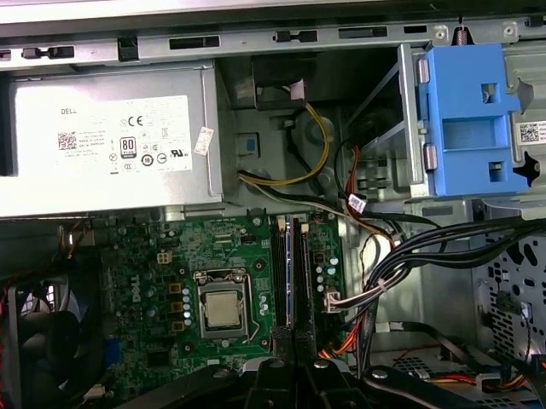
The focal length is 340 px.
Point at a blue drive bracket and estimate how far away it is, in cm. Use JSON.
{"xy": [471, 106], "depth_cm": 17.9}
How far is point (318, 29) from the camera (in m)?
0.182
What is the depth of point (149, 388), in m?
0.325
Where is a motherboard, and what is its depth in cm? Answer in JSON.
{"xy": [188, 291], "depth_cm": 32.1}
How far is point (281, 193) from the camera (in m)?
0.328
